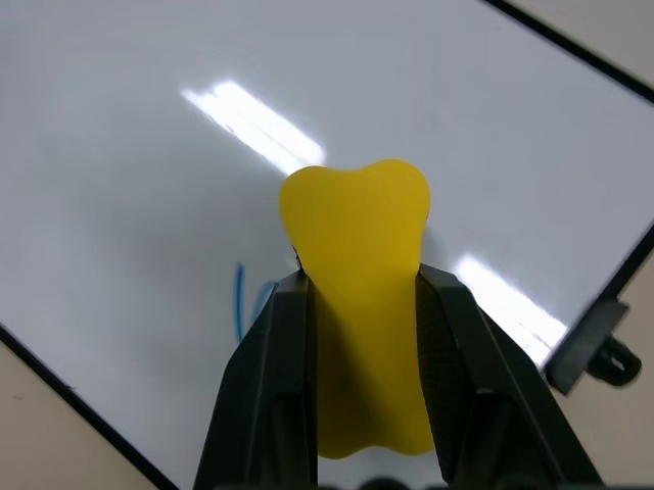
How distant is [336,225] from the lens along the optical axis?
0.093 metres

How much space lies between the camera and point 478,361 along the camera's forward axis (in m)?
0.065

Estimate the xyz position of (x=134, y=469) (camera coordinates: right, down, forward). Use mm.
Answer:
(-67, 80, 142)

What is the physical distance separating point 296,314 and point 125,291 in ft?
0.323

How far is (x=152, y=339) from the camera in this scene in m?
0.145

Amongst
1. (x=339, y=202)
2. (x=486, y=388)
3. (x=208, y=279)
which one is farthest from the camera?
(x=208, y=279)

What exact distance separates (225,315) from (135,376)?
40mm

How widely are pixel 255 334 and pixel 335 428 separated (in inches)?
1.39

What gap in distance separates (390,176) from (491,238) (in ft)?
0.182

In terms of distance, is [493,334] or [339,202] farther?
[339,202]

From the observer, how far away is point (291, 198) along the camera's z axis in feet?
0.311

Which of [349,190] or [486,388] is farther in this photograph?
[349,190]

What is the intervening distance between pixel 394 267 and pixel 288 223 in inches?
1.04

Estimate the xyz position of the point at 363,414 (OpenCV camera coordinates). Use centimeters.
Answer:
(0.9, 3.9, 9.1)

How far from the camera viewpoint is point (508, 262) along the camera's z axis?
132 millimetres

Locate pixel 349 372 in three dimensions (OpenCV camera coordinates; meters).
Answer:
(0.007, 0.029, 0.093)

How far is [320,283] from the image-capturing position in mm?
93

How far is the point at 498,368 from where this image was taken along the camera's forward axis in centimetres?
6.4

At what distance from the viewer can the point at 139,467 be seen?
0.142 m

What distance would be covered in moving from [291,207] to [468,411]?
0.183 ft

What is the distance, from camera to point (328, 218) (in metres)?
0.093

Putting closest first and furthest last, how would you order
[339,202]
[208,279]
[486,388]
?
[486,388]
[339,202]
[208,279]

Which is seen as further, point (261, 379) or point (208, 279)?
point (208, 279)
